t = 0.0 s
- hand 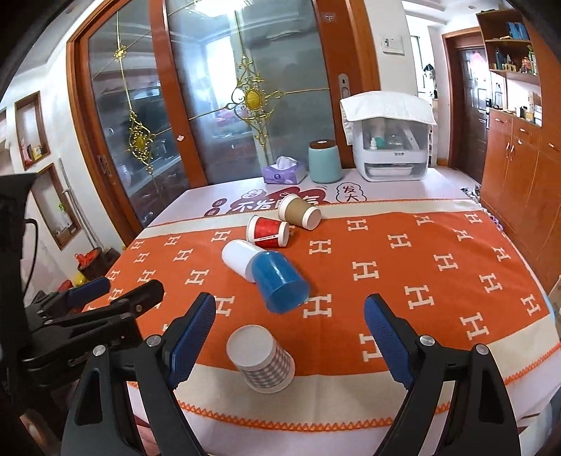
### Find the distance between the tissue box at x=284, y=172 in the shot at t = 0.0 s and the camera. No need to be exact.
29 inches

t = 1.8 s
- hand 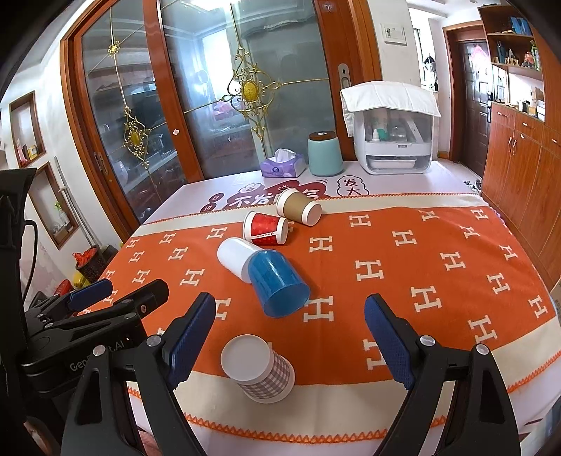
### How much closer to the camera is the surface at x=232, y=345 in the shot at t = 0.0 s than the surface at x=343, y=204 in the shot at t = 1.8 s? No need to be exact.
12 inches

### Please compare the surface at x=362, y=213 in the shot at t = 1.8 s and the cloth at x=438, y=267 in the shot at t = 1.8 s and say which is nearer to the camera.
The cloth at x=438, y=267 in the shot at t = 1.8 s

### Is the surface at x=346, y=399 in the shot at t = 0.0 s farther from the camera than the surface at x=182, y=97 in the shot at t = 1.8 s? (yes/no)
No

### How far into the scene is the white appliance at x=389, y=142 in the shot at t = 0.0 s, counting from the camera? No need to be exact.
23 inches

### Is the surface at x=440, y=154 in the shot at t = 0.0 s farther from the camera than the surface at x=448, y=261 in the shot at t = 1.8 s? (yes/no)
Yes

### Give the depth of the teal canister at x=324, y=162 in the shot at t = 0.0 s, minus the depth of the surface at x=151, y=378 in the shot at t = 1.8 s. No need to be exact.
25 inches

